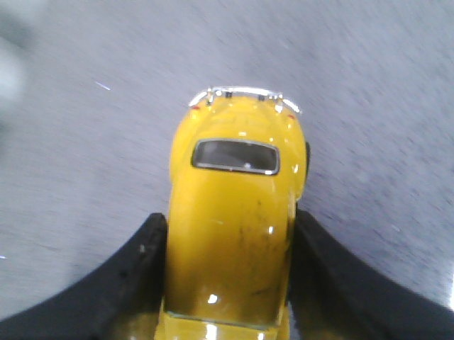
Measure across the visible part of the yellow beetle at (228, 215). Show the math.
True size: about 3.6 cm
Opposite edges: (168, 210), (294, 221)
Apparent size = sqrt((294 - 168)^2 + (221 - 210)^2) = 126 px
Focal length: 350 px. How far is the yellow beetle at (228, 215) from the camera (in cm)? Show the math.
Depth = focal length * true size / apparent size = 350 * 3.6 / 126 = 10.0 cm
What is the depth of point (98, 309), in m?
0.060
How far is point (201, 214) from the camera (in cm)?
9.6
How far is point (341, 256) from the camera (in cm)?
8.3
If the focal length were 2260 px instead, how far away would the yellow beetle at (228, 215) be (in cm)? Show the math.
Depth = focal length * true size / apparent size = 2260 * 3.6 / 126 = 64.6 cm
